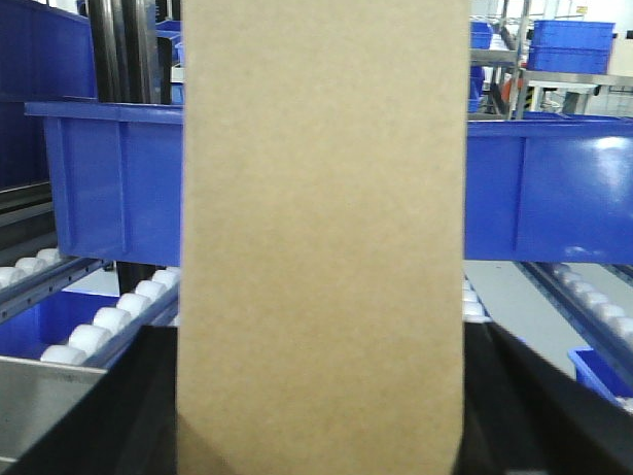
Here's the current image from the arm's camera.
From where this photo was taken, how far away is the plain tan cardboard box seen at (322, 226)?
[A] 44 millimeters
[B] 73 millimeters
B
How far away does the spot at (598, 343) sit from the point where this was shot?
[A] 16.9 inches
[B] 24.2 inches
B
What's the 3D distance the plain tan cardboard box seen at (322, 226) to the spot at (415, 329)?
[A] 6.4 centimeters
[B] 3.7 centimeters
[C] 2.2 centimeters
C
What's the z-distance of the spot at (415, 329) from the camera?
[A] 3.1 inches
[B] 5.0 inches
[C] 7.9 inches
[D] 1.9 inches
A
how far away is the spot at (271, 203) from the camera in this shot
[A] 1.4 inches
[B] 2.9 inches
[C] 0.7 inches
B
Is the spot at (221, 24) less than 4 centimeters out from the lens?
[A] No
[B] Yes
A
